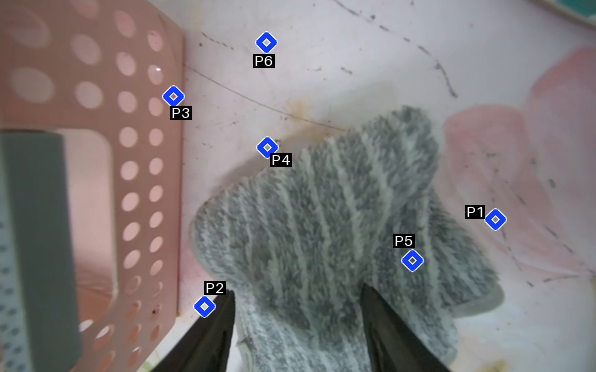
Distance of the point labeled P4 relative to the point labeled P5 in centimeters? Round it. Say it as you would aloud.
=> Nine centimetres
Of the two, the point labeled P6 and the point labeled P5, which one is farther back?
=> The point labeled P6
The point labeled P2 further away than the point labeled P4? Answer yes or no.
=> Yes
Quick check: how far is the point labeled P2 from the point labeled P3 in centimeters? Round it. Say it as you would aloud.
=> Thirteen centimetres
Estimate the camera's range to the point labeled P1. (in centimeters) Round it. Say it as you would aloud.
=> Eleven centimetres
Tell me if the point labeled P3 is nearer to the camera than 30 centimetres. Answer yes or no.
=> Yes
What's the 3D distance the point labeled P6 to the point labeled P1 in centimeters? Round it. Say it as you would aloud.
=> Fifteen centimetres
